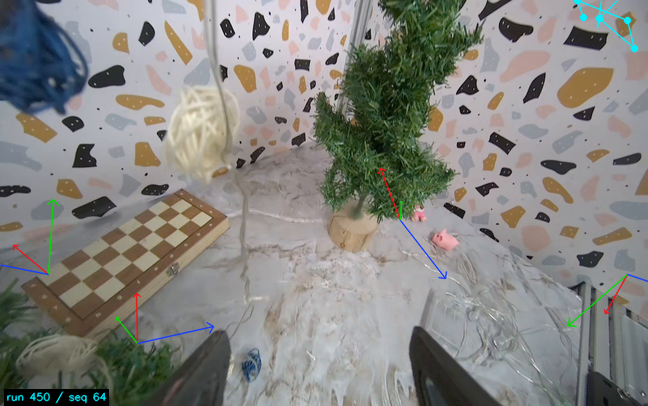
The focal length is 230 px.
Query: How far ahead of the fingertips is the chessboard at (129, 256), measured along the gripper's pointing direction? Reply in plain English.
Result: Only counting the approach direction, the chessboard at (129, 256) is forward of the fingertip plane by 21.6 cm.
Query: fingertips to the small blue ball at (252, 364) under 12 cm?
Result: No
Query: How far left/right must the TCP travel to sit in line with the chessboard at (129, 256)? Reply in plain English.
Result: The left-right offset of the chessboard at (129, 256) with respect to the end effector is 29.0 cm left.
